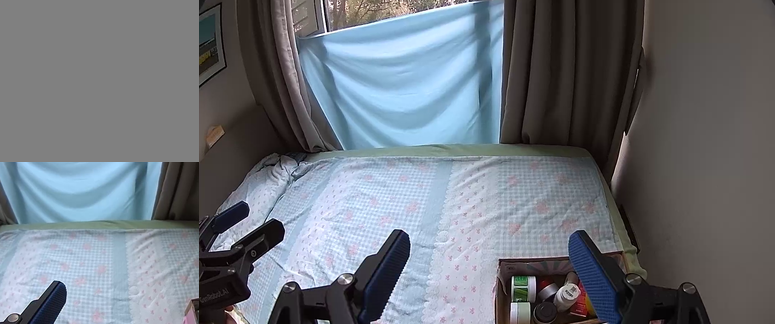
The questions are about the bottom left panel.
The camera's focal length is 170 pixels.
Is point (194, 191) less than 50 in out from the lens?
Yes
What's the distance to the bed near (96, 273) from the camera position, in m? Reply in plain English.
Relative to the camera, the bed near (96, 273) sits at a depth of 0.711 m.
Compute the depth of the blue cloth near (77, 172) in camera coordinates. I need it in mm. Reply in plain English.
The camera sees the blue cloth near (77, 172) at a depth of 1037 mm.
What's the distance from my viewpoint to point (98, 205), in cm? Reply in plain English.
The distance from the camera to point (98, 205) is 117.6 cm.
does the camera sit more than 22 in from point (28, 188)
Yes
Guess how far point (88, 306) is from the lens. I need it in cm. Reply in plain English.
Seen from the camera, point (88, 306) lies at a depth of 59.8 cm.
